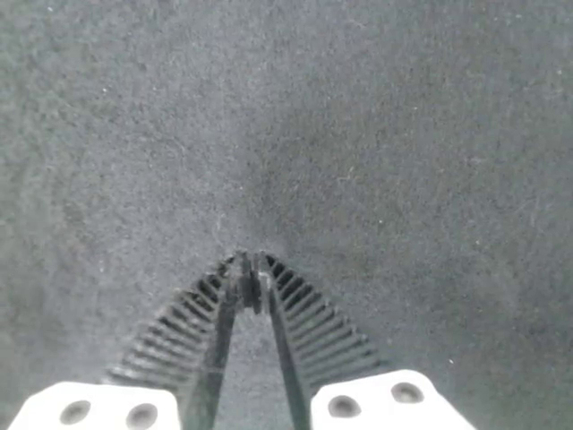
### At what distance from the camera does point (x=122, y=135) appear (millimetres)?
129 millimetres

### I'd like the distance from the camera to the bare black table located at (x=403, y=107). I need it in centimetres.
12.8 centimetres

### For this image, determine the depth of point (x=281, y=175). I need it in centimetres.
13.1 centimetres

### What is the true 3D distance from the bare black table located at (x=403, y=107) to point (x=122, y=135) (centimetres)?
8.9 centimetres

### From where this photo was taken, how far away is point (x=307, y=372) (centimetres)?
8.3 centimetres

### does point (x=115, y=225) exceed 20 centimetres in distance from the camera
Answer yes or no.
No

